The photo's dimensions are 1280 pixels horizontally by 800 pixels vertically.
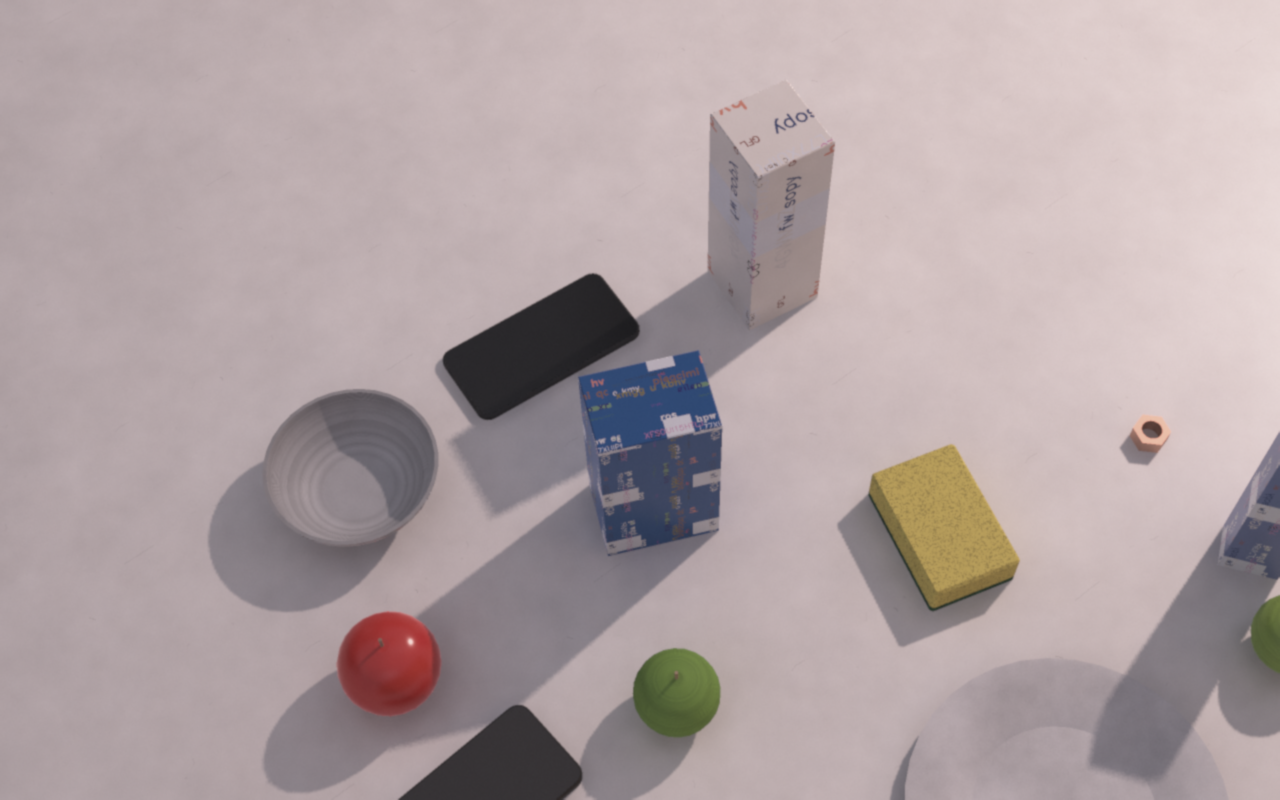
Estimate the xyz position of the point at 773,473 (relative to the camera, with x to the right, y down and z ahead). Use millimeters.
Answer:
(105, 58, 1395)

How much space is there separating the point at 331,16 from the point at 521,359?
42.8 centimetres

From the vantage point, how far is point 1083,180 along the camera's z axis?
1.531 meters

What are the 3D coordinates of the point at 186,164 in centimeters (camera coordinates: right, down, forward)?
(-40.1, -20.8, 156.3)

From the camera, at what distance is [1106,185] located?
1528mm

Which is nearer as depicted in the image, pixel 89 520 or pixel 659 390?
pixel 659 390

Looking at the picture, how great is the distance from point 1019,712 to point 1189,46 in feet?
2.211

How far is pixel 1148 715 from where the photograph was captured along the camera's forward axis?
1.275m

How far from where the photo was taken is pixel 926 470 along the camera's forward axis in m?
1.355

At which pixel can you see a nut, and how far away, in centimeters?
[1152,425], 140.1 centimeters

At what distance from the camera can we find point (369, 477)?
1397 mm

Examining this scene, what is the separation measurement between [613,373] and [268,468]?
0.984 feet

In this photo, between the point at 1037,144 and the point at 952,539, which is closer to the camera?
the point at 952,539

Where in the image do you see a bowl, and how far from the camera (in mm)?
(350, 467), 1402 mm

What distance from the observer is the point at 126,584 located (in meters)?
1.360

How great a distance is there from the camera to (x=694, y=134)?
1567mm

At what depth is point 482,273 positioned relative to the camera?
1.497 m

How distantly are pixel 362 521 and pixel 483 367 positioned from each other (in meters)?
0.163
